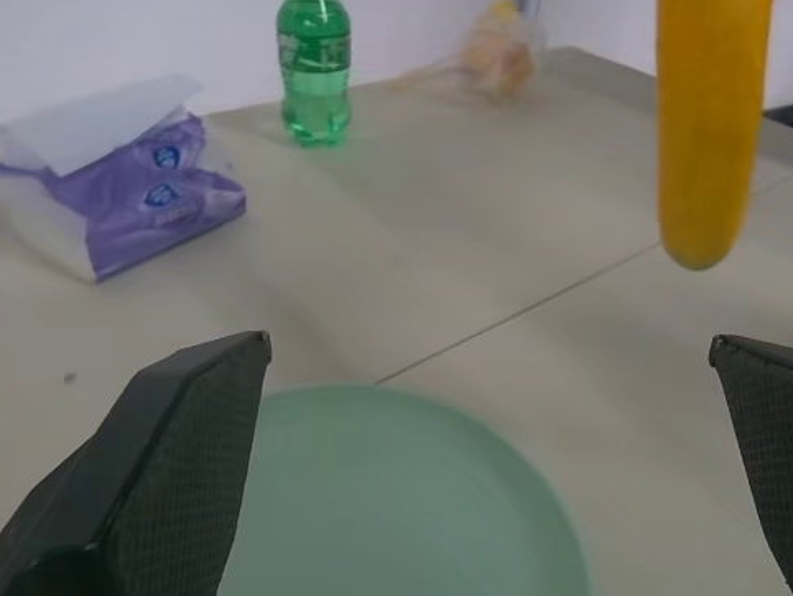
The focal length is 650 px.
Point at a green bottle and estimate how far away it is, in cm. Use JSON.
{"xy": [313, 20], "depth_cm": 51.9}
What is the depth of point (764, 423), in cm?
8.5
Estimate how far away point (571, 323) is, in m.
0.394
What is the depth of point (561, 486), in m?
0.292
